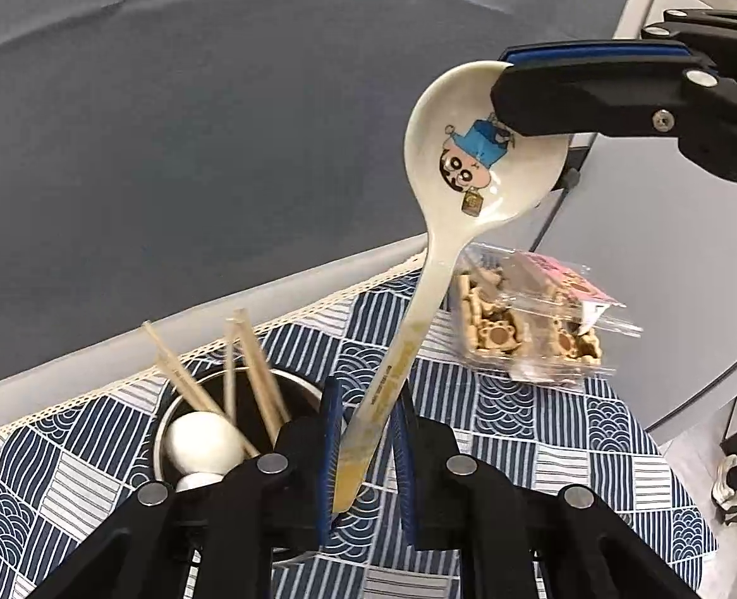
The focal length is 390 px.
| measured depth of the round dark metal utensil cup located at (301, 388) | 0.202m |
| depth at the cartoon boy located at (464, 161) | 0.096m |
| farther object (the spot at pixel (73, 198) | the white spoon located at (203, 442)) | the spot at pixel (73, 198) |
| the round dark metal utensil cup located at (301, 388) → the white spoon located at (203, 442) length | 0.060m |
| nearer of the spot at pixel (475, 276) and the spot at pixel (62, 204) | the spot at pixel (62, 204) |
